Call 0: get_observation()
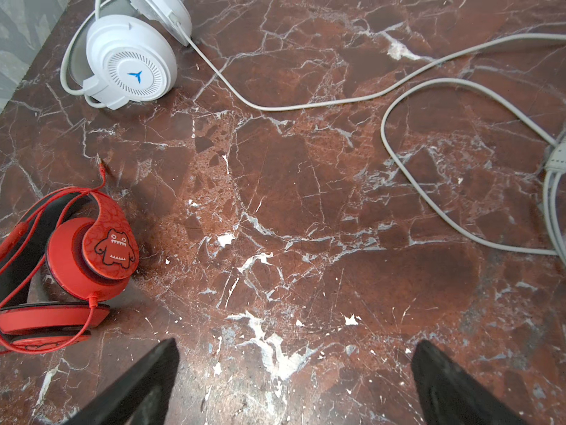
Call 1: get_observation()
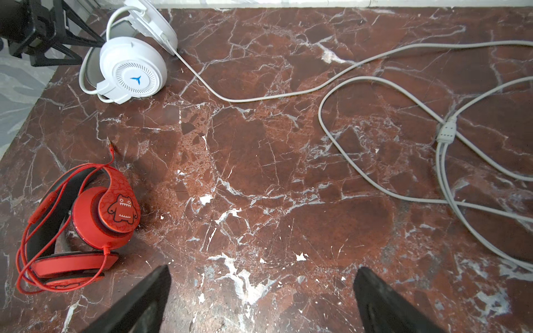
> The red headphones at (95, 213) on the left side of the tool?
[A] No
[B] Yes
B
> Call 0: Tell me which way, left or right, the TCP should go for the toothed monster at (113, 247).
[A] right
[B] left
B
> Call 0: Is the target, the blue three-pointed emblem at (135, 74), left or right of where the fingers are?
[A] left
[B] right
A
